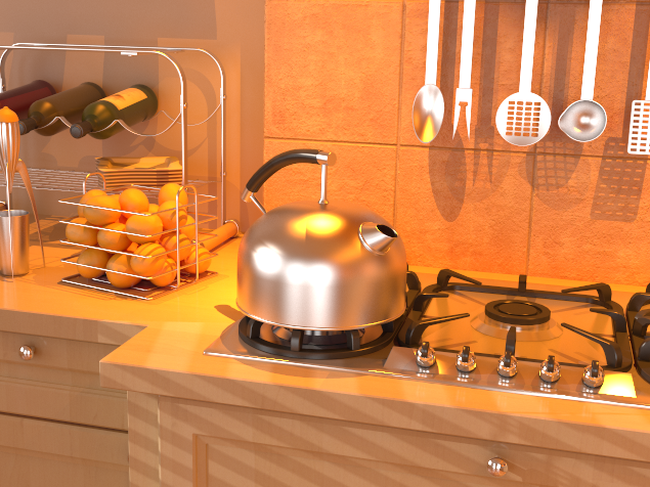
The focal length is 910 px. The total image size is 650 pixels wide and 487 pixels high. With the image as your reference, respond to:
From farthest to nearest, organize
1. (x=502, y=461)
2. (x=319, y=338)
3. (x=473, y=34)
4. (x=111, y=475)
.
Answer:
(x=473, y=34) → (x=111, y=475) → (x=319, y=338) → (x=502, y=461)

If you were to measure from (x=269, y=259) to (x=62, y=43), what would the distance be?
0.99m

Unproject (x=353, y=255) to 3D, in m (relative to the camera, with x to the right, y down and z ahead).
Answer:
(0.04, 0.02, 1.18)

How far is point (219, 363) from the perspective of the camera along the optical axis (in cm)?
118

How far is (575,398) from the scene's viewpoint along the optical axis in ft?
3.59

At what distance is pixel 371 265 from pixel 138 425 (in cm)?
39

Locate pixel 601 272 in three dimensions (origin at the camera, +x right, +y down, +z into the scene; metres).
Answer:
(0.49, 0.05, 1.61)

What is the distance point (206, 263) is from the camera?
1.56 meters

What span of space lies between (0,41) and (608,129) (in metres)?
1.28

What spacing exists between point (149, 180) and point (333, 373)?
70 cm

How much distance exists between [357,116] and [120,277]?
1.70 feet

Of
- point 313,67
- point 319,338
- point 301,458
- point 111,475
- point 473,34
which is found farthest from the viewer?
point 313,67

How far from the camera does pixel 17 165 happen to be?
154 centimetres

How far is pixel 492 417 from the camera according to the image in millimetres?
1060

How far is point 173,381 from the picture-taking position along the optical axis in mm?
1159

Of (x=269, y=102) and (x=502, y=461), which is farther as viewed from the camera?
(x=269, y=102)

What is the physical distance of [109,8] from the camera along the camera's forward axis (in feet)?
6.19

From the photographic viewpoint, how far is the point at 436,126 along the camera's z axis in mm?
1564

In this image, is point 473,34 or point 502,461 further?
point 473,34

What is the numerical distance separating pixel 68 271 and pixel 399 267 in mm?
656

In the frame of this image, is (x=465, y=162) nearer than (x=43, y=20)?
Yes

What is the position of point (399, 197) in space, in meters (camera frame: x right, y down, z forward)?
(0.14, -0.08, 1.67)

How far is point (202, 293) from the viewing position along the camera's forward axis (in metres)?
1.48
